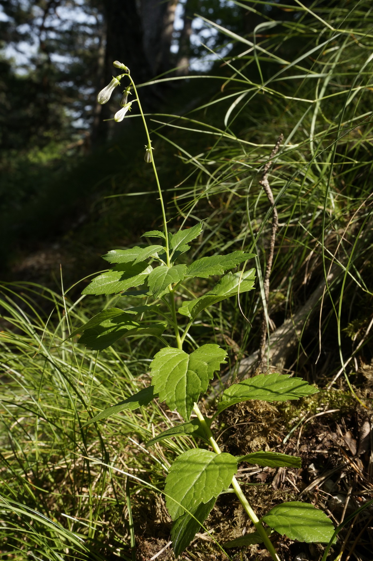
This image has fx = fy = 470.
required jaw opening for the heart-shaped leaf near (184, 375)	5.1 cm
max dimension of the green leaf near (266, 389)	6.9 cm
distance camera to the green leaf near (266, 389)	33.5 cm
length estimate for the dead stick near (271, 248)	21.5 cm
